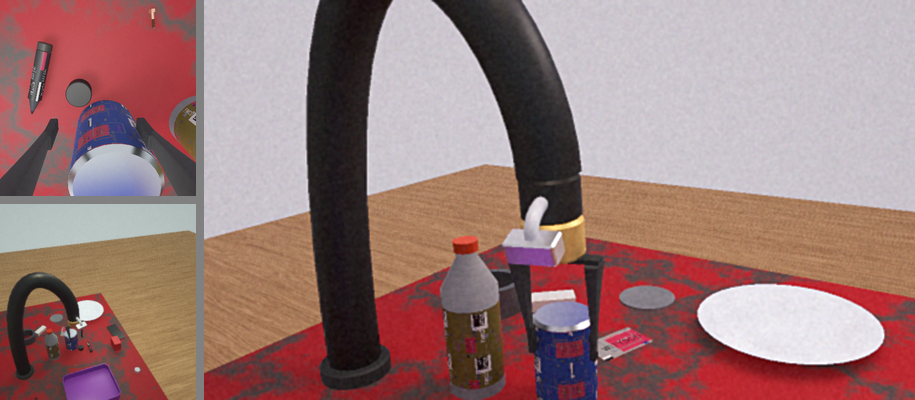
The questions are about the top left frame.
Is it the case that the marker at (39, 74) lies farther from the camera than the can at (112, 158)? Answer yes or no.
Yes.

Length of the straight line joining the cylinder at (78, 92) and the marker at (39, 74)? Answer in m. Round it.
0.05 m.

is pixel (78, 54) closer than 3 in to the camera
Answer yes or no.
No.

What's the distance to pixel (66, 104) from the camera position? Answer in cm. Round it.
23 cm.

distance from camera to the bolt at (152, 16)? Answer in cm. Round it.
20 cm.

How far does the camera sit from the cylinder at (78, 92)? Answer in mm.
203 mm.

